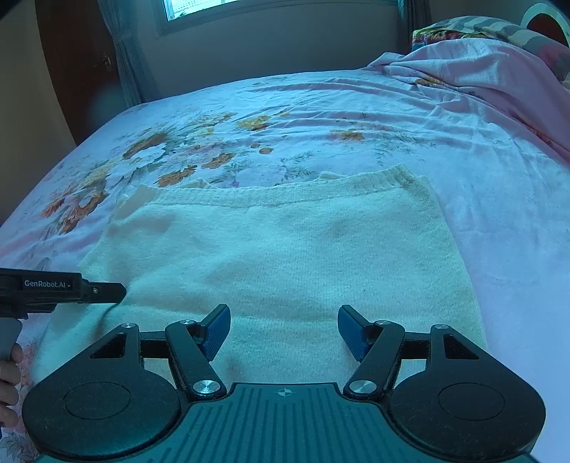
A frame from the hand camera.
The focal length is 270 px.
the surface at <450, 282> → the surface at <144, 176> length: 17.6 in
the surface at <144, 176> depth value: 15.4 in
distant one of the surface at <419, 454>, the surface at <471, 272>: The surface at <471, 272>
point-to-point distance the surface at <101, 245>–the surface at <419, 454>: 13.3 in
